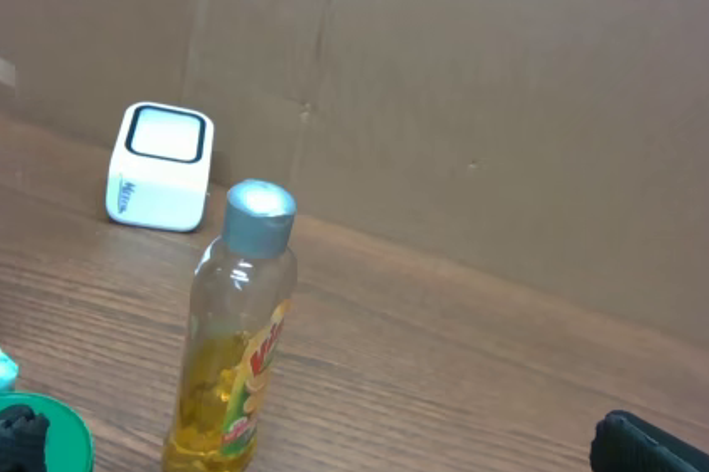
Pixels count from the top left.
- I need the 3D location of the bottle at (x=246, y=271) in the camera's coordinate frame (x right, y down, z forward). What is it in m?
= (-0.038, 0.015, 0.239)
- What translation, in m, carries the fingertip point onto the green-lidded jar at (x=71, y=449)? Express it along the camera axes: x right, y down, z forward.
= (-0.093, 0.042, 0.099)
